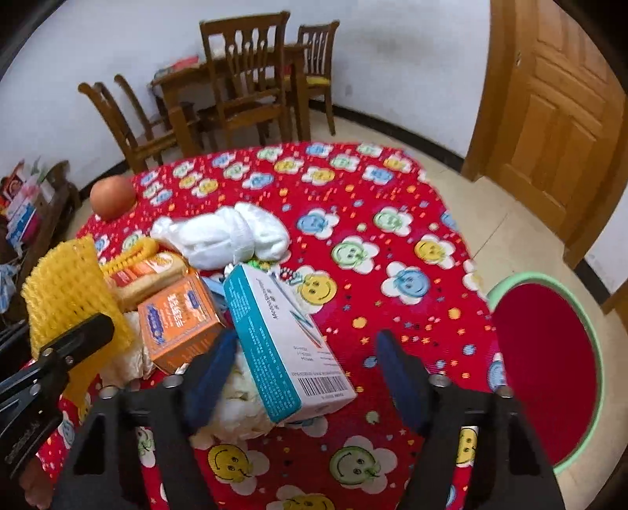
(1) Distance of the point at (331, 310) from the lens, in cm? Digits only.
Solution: 16.7
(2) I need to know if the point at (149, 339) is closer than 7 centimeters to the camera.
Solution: nope
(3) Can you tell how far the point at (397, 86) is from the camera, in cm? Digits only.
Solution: 123.9
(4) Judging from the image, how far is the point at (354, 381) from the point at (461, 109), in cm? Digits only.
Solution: 159.0
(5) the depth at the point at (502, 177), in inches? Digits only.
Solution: 45.1
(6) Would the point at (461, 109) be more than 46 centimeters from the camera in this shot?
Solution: yep
